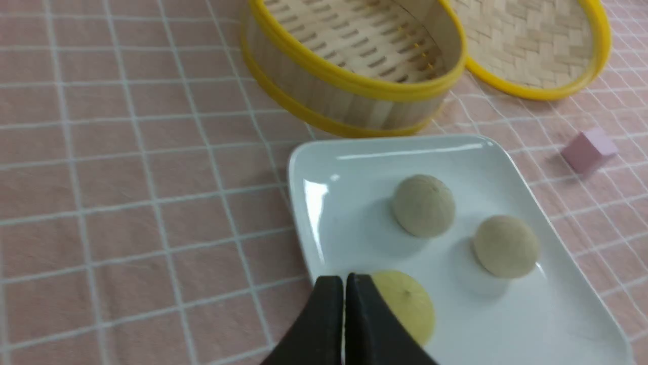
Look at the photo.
Relative to the camera, the pink tablecloth at (126, 177) sits at a depth of thirty-four centimetres.
Of the spot at pixel (600, 349) and the yellow bun at (408, 304), the more remote from the camera is the spot at pixel (600, 349).
distance from the pink tablecloth at (126, 177) to the spot at pixel (360, 72) is roughly twenty-three centimetres
The real-world distance between the plate at (314, 167) and the yellow bun at (408, 304) is approximately fourteen centimetres.
Measured from the camera, the plate at (314, 167) is thirty-eight centimetres away.
